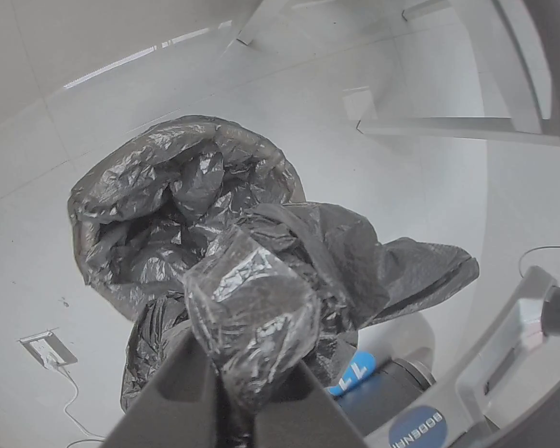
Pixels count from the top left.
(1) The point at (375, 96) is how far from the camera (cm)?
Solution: approx. 55.2 centimetres
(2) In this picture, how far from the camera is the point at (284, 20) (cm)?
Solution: approx. 40.4 centimetres
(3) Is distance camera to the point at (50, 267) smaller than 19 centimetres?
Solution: no
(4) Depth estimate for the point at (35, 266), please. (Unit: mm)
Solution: approx. 363 millimetres
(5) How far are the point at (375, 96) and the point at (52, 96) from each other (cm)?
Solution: approx. 70.0 centimetres
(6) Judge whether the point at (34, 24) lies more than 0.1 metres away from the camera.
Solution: yes
